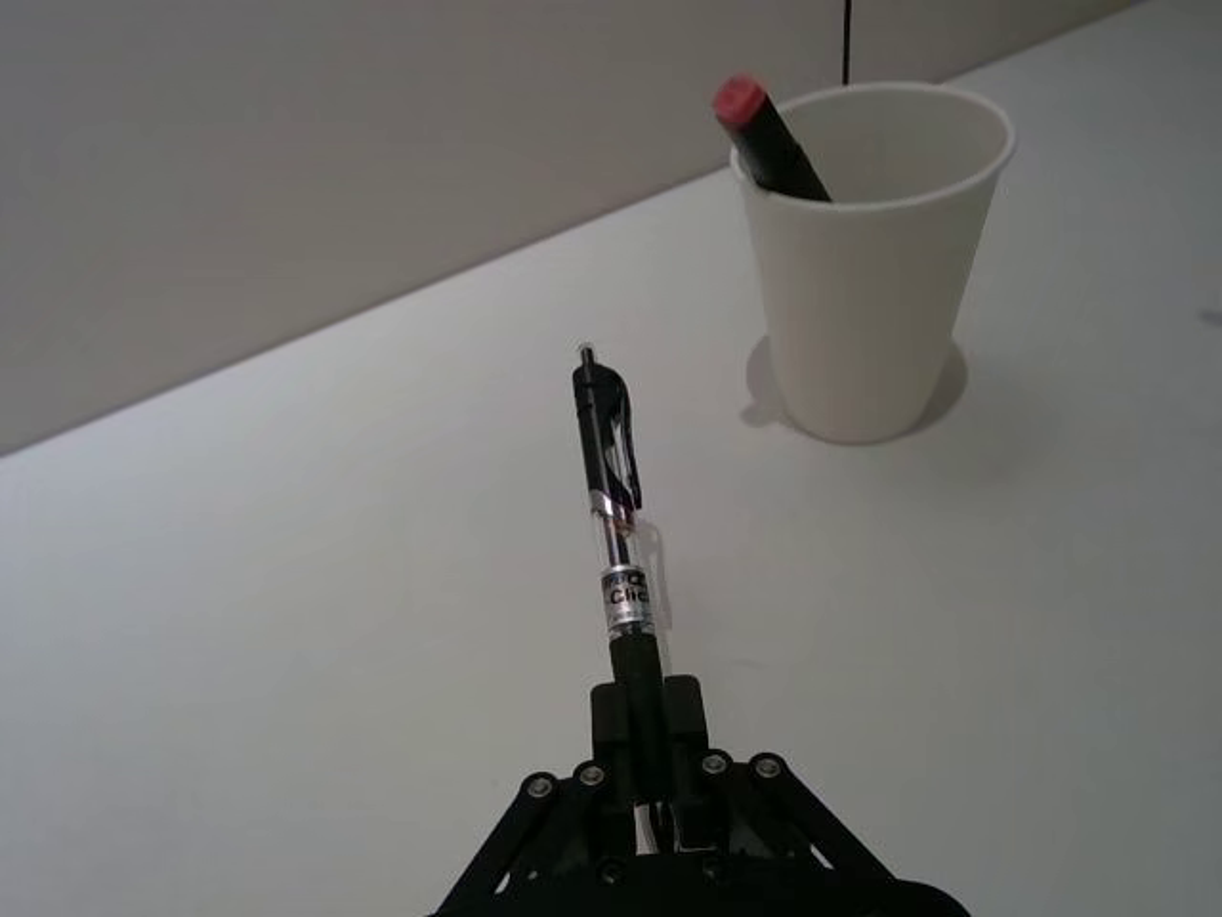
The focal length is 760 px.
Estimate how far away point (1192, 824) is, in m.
0.209
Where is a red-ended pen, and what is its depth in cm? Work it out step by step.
Location: (770, 153)
Endpoints: (744, 162), (789, 134)
Size in pixels = √((789 − 744)² + (162 − 134)²) = 53 px
Real size ≈ 1.6 cm
Depth = focal length × real size / size in pixels = 760 × 1.6 / 53 = 22.9 cm
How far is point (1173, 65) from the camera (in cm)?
45.0
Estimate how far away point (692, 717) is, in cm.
15.7
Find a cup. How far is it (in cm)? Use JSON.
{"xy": [863, 272], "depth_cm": 24.9}
